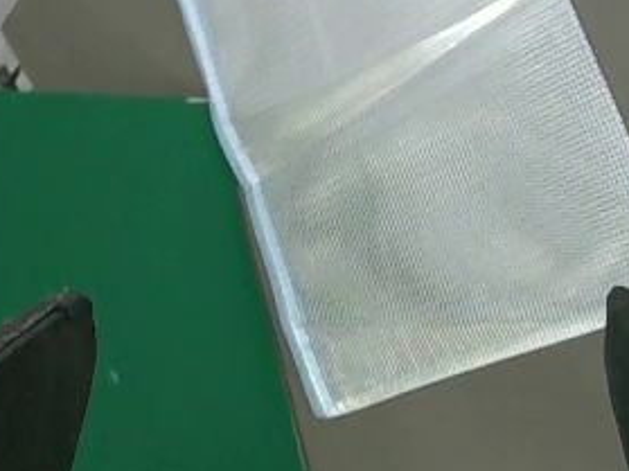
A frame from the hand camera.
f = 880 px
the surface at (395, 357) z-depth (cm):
52.9
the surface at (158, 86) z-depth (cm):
63.1
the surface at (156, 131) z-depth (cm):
55.2
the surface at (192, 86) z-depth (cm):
61.2
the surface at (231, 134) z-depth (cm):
58.7
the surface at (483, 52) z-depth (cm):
48.5
